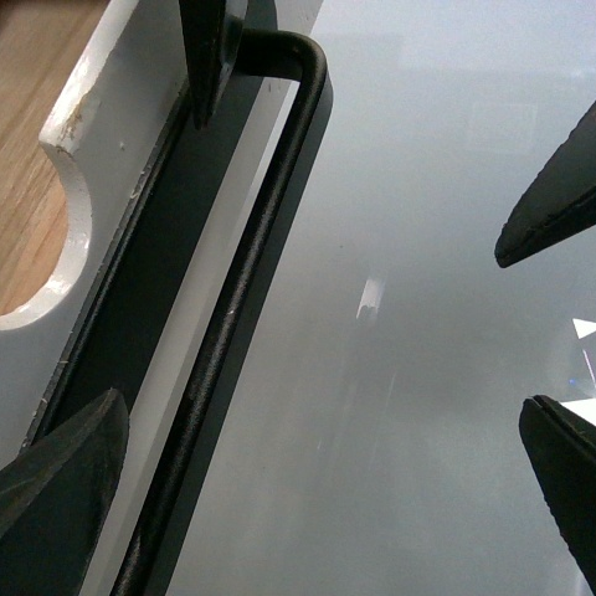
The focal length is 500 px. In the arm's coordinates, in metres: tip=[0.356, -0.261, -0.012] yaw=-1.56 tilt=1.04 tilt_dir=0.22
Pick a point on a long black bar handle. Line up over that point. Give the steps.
Long black bar handle: at (248, 275)
Where the gripper would land: (403, 498)
Offset right in the picture ≈ -0.013 m
Offset up in the picture ≈ 0.030 m
Picture right, in the arm's axes = (cos(yaw), sin(yaw)) = (cos(-1.56), sin(-1.56)) = (0.011, -1.000)
Picture up, in the arm's axes = (-sin(yaw), cos(yaw)) = (1.000, 0.011)
Move = offset right × picture right + offset up × picture up = -0.013 × (0.011, -1.000) + 0.030 × (1.000, 0.011) = (0.030, 0.013) m
New position = tip + move = (0.356, -0.261) + (0.030, 0.013) = (0.386, -0.248) m
Length of the move = √(0.030² + 0.013²) = 0.033 m
Lined up before moving (within 0.02 m)? 0.033 ≥ 0.02, so no
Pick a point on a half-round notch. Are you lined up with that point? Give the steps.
Half-round notch: at (47, 242)
Where the gripper would land: (403, 498)
Offset right in the picture ≈ -0.105 m
Offset up in the picture ≈ 0.076 m
Picture right, in the arm's axes = (cos(yaw), sin(yaw)) = (cos(-1.56), sin(-1.56)) = (0.011, -1.000)
Picture up, in the arm's axes = (-sin(yaw), cos(yaw)) = (1.000, 0.011)
Move = offset right × picture right + offset up × picture up = -0.105 × (0.011, -1.000) + 0.076 × (1.000, 0.011) = (0.075, 0.106) m
New position = tip + move = (0.356, -0.261) + (0.075, 0.106) = (0.431, -0.155) m
Length of the move = √(0.075² + 0.106²) = 0.130 m
Lined up (within 0.02 m)? 0.130 ≥ 0.02, so no
